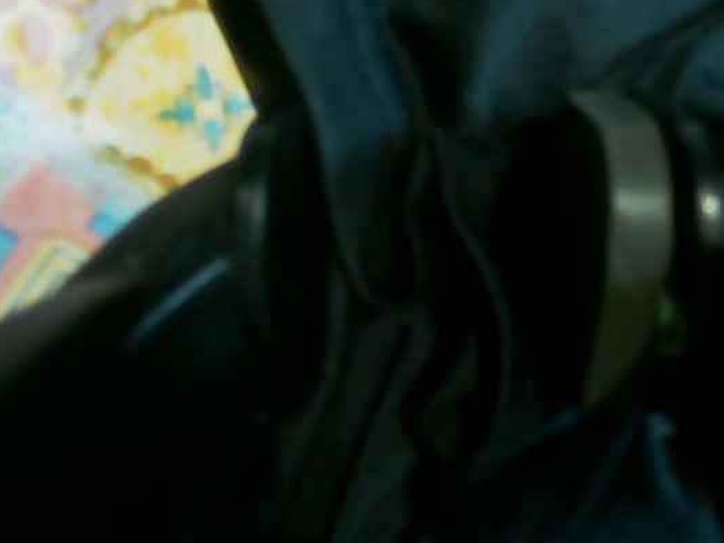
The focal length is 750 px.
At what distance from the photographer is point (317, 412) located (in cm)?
10.8

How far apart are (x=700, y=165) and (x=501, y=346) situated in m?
0.039

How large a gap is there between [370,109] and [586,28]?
0.038m

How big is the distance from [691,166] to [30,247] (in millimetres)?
94

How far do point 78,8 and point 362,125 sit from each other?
0.049 metres

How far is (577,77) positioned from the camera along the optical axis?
0.370 ft

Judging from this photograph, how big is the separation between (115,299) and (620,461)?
0.246ft

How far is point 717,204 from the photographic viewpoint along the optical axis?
0.262 ft

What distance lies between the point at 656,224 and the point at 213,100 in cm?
7.3

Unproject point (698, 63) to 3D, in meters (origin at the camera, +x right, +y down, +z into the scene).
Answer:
(0.055, -0.034, 0.114)

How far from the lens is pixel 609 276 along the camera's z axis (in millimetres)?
82

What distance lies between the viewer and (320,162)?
10.6 centimetres

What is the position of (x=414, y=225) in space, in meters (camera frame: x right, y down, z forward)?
(0.008, -0.007, 0.108)

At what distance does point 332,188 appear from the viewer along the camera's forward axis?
107 millimetres

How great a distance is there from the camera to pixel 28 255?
0.118 meters

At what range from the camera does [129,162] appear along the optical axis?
0.120 meters

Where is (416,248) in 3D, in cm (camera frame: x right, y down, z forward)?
(0.8, -0.3, 10.8)

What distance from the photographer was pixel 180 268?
0.270ft
